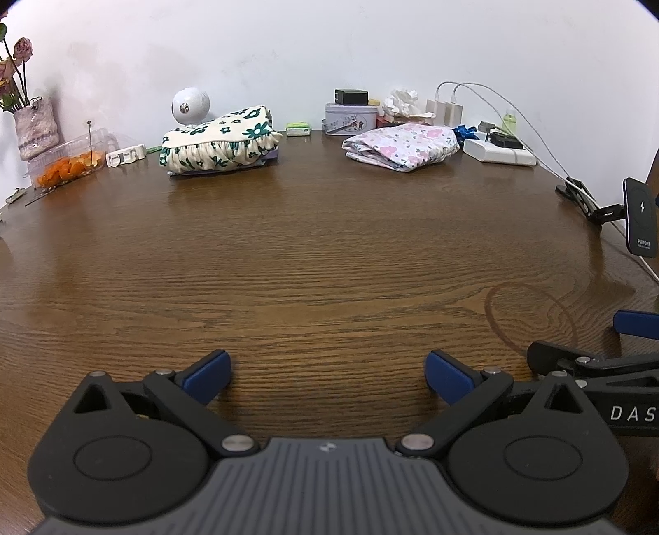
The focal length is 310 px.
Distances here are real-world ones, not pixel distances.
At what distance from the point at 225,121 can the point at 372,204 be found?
256mm

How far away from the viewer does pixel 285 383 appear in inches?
5.88

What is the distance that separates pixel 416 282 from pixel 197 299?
15.4cm

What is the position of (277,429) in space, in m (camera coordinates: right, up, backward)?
(-0.025, -0.071, -0.129)

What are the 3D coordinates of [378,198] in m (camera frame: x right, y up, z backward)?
(0.053, 0.085, -0.326)

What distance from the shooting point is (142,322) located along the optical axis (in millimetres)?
179

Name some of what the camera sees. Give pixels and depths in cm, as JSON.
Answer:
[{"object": "dark brown wood-grain table", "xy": [330, 255], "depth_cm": 23.8}]

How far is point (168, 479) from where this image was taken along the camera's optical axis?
0.04 meters

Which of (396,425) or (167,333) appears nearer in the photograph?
(396,425)

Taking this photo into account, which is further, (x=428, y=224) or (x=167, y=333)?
(x=428, y=224)

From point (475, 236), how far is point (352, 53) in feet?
1.73

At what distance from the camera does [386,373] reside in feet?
0.51

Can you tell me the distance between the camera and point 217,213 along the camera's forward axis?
30.1 centimetres

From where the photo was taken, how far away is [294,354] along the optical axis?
0.539 feet

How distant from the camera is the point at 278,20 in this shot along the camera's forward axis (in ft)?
1.57

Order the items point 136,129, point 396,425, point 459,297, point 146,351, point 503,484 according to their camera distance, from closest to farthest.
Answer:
point 503,484 < point 396,425 < point 146,351 < point 459,297 < point 136,129

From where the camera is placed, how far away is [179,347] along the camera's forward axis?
0.539 ft

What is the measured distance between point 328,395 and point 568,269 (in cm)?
25.2
